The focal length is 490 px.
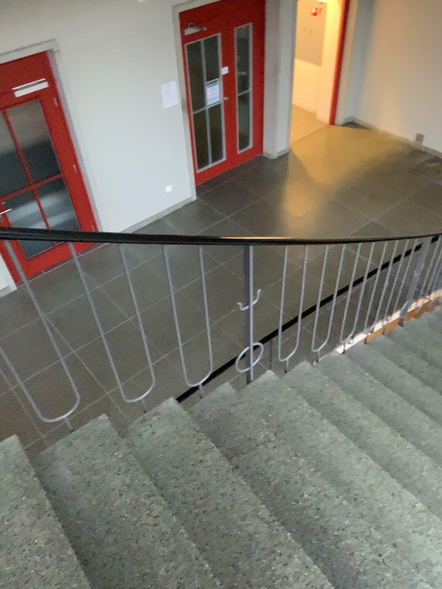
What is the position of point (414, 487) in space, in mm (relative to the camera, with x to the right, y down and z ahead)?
(859, 882, 2148)

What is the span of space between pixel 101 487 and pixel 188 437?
0.42 metres

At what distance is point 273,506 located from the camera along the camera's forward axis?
189cm

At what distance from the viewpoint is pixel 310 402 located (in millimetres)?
2543

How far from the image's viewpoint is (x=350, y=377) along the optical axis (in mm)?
2898

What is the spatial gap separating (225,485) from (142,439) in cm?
37

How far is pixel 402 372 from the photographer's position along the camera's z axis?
3.06 m

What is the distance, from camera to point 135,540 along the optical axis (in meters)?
1.52

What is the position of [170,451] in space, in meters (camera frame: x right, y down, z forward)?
(-0.19, 0.64, 1.90)

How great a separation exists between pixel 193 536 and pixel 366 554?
2.10 feet

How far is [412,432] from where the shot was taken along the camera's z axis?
251cm

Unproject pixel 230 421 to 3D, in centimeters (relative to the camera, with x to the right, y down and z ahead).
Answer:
(5, 60, 218)

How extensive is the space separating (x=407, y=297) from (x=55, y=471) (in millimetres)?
2682

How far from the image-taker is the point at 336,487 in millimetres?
2031

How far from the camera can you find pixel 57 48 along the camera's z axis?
469cm

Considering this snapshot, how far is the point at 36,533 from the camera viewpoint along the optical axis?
1.40 meters
